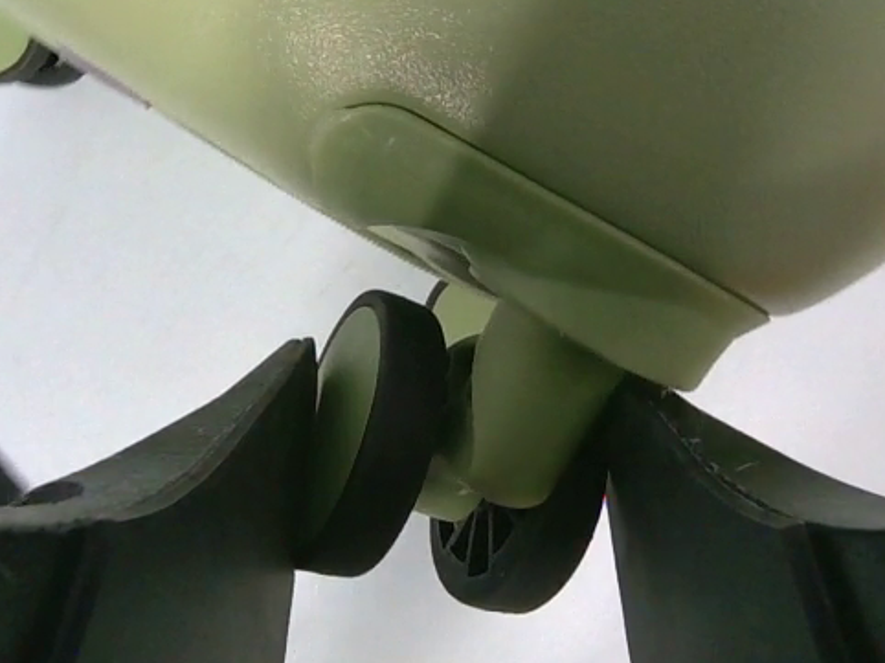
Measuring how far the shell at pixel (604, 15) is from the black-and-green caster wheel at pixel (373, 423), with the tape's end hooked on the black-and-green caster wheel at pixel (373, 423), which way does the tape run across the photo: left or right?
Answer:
Right
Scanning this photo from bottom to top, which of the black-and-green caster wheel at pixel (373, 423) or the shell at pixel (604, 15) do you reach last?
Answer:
The shell
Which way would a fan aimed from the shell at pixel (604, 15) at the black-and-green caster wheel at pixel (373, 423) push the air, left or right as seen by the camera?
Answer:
Left
